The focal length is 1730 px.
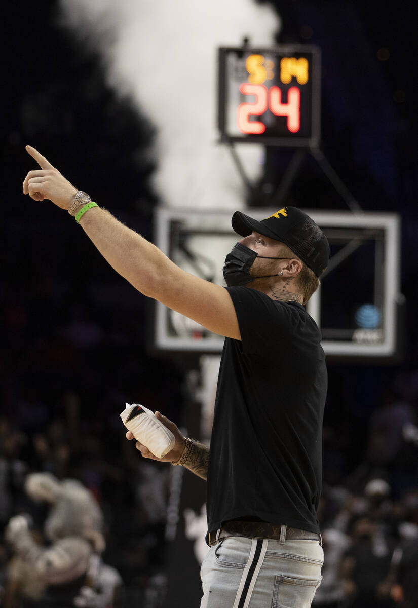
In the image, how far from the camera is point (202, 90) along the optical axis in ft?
72.3

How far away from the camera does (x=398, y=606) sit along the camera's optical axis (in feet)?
51.9

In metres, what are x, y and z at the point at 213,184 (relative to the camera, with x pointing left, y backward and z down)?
(-0.04, -17.70, -1.23)

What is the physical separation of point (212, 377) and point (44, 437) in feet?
24.4

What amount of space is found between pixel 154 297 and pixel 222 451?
62cm

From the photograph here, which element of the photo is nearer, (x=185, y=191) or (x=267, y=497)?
(x=267, y=497)

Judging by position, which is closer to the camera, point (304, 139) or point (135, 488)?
point (304, 139)

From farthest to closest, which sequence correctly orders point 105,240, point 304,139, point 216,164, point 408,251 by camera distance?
point 408,251 > point 216,164 > point 304,139 > point 105,240

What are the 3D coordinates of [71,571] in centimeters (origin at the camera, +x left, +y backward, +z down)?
(122, -1534, 238)

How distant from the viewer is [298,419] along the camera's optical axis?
518 cm

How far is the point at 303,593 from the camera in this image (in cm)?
513

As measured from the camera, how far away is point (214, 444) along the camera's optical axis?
533 cm

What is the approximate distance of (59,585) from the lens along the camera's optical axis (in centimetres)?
1536

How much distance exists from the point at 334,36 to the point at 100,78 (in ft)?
11.4

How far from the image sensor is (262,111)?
14.3 m

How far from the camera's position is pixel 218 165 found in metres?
18.4

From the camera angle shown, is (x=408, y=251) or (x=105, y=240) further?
(x=408, y=251)

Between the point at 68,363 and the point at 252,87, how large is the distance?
13.8 meters

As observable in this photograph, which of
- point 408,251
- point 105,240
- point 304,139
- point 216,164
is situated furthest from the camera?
point 408,251

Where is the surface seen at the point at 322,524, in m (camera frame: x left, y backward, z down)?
(-1.22, -18.52, 2.36)

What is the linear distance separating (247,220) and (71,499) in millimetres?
10647

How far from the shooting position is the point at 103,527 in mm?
17797

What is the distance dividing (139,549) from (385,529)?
3.30m
